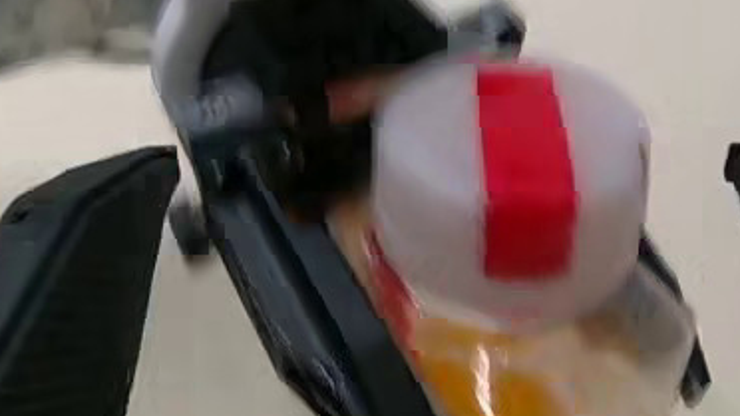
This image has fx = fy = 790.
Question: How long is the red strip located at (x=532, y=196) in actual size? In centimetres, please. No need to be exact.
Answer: About 3 cm.

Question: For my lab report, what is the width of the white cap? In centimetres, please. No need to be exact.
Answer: About 4 cm.

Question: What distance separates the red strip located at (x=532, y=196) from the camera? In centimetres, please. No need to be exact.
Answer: About 10 cm.

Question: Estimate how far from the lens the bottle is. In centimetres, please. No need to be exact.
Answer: About 11 cm.

